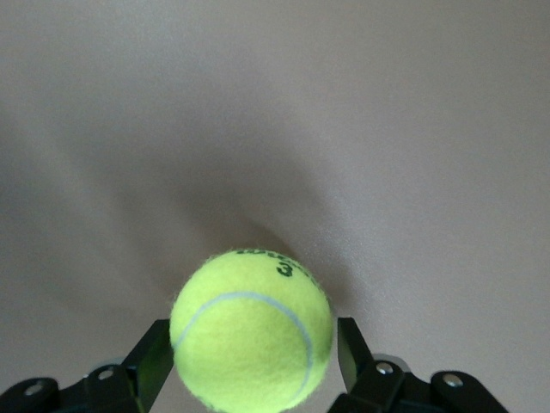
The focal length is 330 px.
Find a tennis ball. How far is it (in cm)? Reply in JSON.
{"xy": [251, 318], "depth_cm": 10.7}
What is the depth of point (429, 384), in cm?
10.6
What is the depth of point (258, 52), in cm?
16.4
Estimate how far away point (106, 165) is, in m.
0.163
